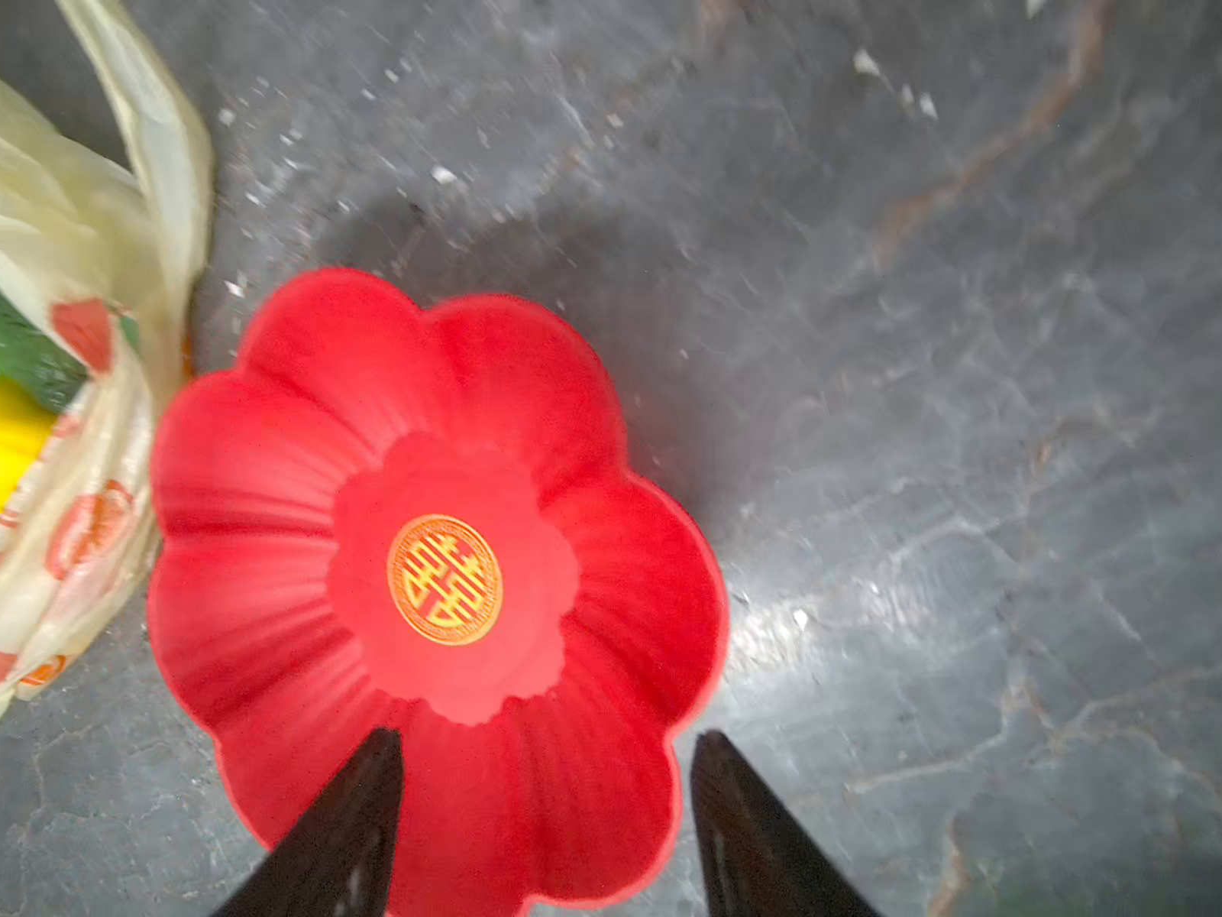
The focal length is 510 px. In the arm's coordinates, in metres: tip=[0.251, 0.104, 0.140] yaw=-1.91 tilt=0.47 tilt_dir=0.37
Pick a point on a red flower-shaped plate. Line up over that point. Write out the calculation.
Red flower-shaped plate: pixel (428, 568)
Going straight down, the gripper lands at: (631, 564)
Offset right in the image ~ -0.102 m
Offset up in the image ~ -0.018 m
Image right, in the arm's axes = (cos(yaw), sin(yaw)) = (cos(-1.91), sin(-1.91)) = (-0.333, -0.943)
Image up, in the arm's axes = (-sin(yaw), cos(yaw)) = (0.943, -0.333)
Move = offset right * image right + offset up * image up = -0.102 * (-0.333, -0.943) + (-0.018) * (0.943, -0.333) = (0.017, 0.102) m
Goal = tip + move = (0.251, 0.104) + (0.017, 0.102) = (0.268, 0.206) m
Distance to move = sqrt(0.017**2 + 0.102**2) = 0.103 m
Lined up before the move (within 0.02 m)? 0.103 >= 0.02, so no
